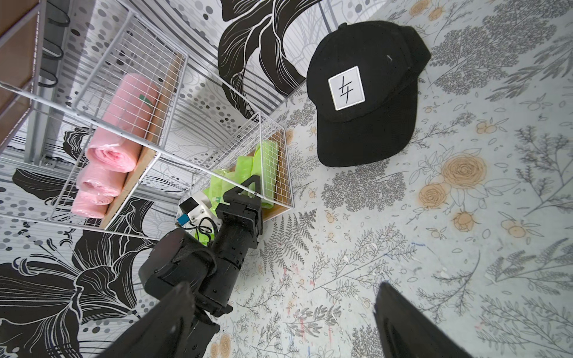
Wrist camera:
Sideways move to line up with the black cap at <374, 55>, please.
right by 5.0 inches

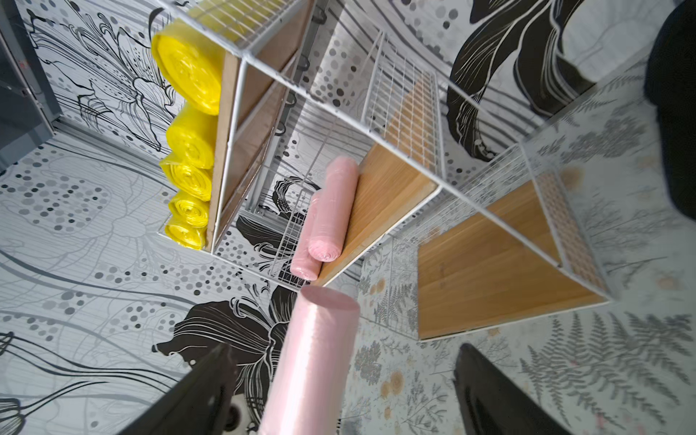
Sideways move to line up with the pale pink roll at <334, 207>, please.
left by 0.6 inches

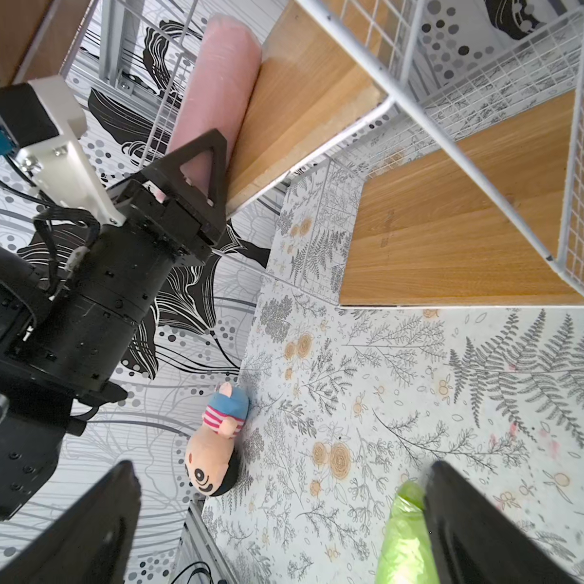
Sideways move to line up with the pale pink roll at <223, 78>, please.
left by 2.0 inches

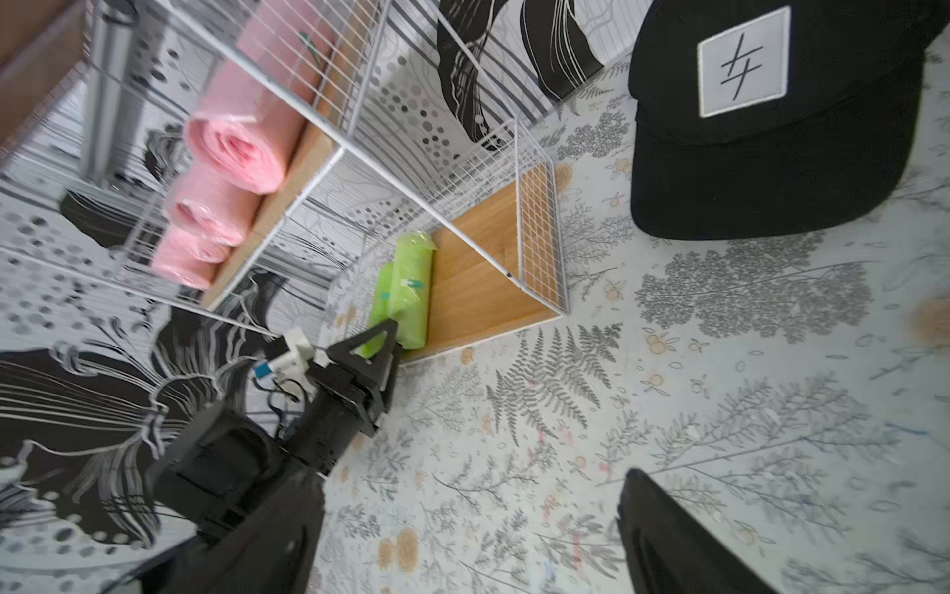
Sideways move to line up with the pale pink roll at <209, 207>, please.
left by 6.9 inches

